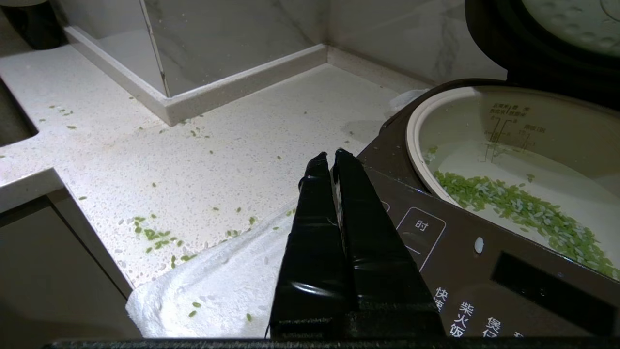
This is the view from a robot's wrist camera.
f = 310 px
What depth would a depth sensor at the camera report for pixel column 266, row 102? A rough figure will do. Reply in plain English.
The z-distance from the camera to pixel column 266, row 102 is 0.63 metres.
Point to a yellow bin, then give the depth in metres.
I can't answer that: there isn't a yellow bin in the photo.
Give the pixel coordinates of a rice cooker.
column 484, row 271
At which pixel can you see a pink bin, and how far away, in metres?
I don't see a pink bin.
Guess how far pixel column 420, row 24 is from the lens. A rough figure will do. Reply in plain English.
The estimated depth of pixel column 420, row 24 from the camera is 0.61 metres.
